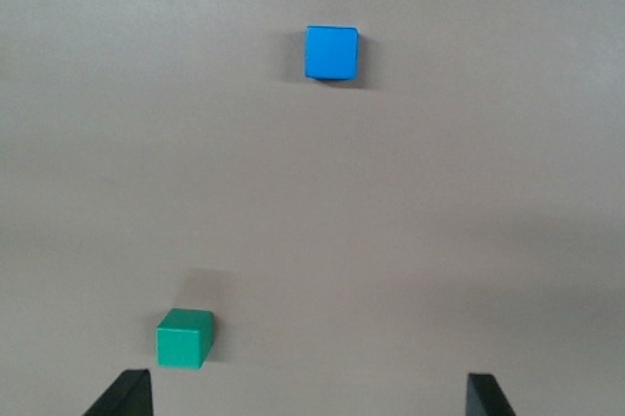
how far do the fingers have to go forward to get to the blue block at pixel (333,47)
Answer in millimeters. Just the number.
378
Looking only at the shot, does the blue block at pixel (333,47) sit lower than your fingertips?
no
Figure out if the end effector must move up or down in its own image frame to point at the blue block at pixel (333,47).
up
